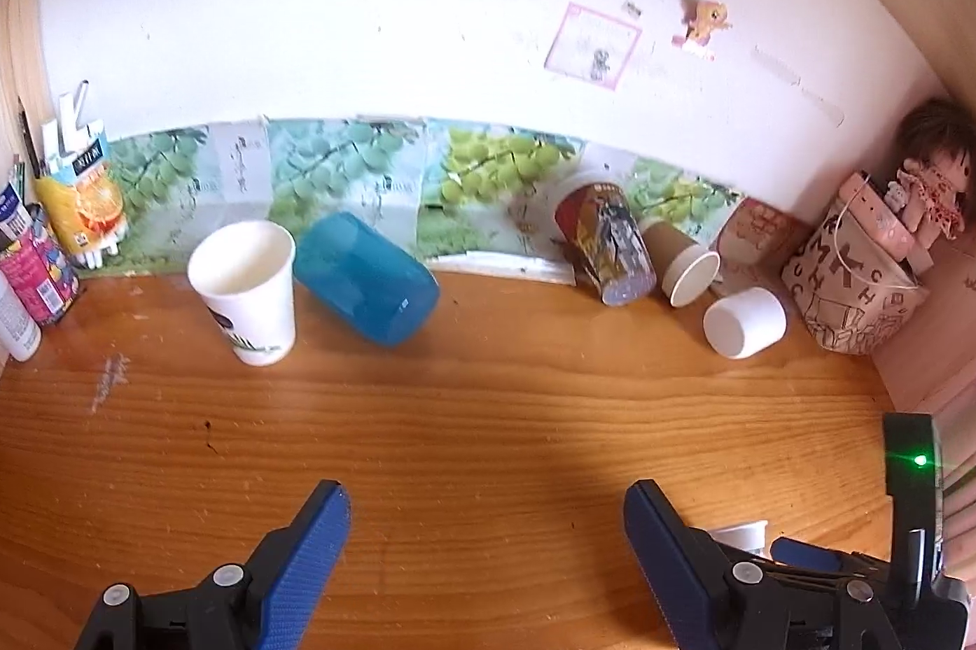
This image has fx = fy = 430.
In the real world, how wide is the blue cup at pixel (367, 298)? [inches]
2.5 inches
Depth reading at the blue cup at pixel (367, 298)? [inches]
11.0 inches
Who is nearer to the camera, the printed cup at pixel (605, 245) or the checked cup at pixel (745, 532)?
The checked cup
I want to know how far the brown paper cup at pixel (682, 263) is from the camera. [inches]
14.4 inches
